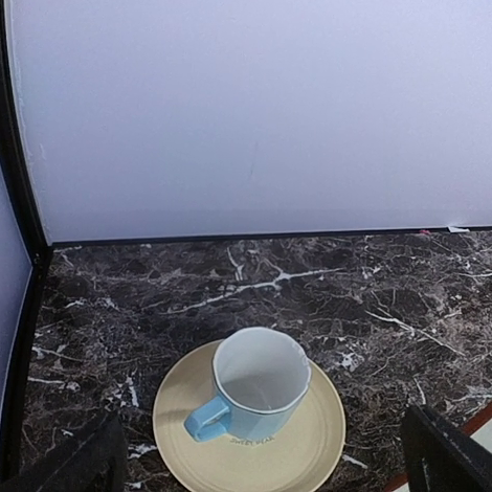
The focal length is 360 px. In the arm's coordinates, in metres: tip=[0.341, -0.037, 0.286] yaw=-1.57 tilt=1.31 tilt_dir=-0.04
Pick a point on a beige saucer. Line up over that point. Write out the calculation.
Beige saucer: pixel (297, 461)
Going straight down, the gripper lands: below the picture
Error right in the picture ≈ 0.076 m
Error up in the picture ≈ 0.070 m
Picture right, in the arm's axes = (cos(yaw), sin(yaw)) = (cos(-1.57), sin(-1.57)) = (0.001, -1.000)
Picture up, in the arm's axes = (-sin(yaw), cos(yaw)) = (1.000, 0.001)
Move = error right × picture right + error up × picture up = 0.076 × (0.001, -1.000) + 0.070 × (1.000, 0.001) = (0.070, -0.076) m
Target = tip + move = (0.341, -0.037) + (0.070, -0.076) = (0.411, -0.113) m
Length of the move = √(0.070² + (-0.076)²) = 0.103 m
Lined up already (within 0.02 m)? 0.103 ≥ 0.02, so no
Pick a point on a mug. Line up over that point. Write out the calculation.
Mug: pixel (262, 372)
Going straight down, the gripper lands: below the picture
Error right in the picture ≈ 0.031 m
Error up in the picture ≈ 0.143 m
Picture right, in the arm's axes = (cos(yaw), sin(yaw)) = (cos(-1.57), sin(-1.57)) = (0.001, -1.000)
Picture up, in the arm's axes = (-sin(yaw), cos(yaw)) = (1.000, 0.001)
Move = error right × picture right + error up × picture up = 0.031 × (0.001, -1.000) + 0.143 × (1.000, 0.001) = (0.143, -0.031) m
Target = tip + move = (0.341, -0.037) + (0.143, -0.031) = (0.484, -0.068) m
Length of the move = √(0.143² + (-0.031)²) = 0.146 m
Lined up already (within 0.02 m)? 0.146 ≥ 0.02, so no
